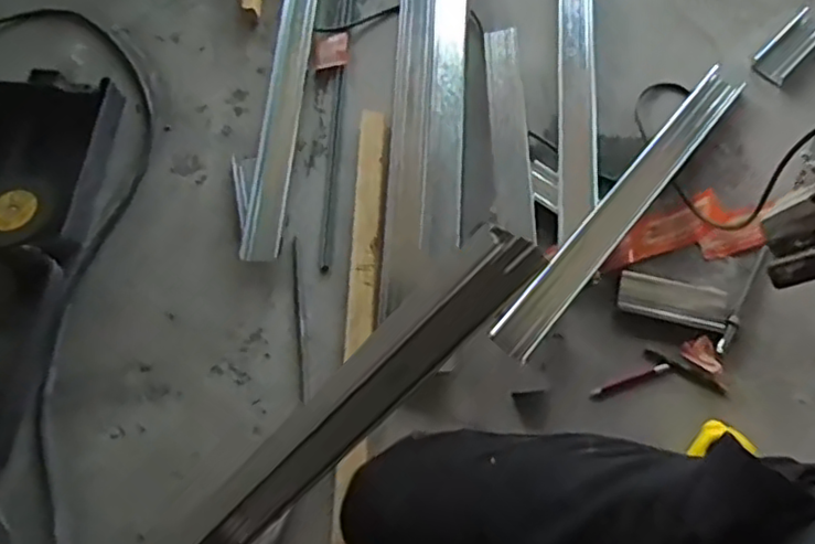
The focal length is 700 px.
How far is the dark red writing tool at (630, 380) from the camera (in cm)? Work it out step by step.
Edges: (591, 400), (669, 362)
Actual size across the view ~ 10.1 cm
Size in pixels = sqrt((669 - 591)**2 + (400 - 362)**2) = 87 px
Distance = focal length * actual size / size in pixels = 700 * 10.1 / 87 = 81.3 cm
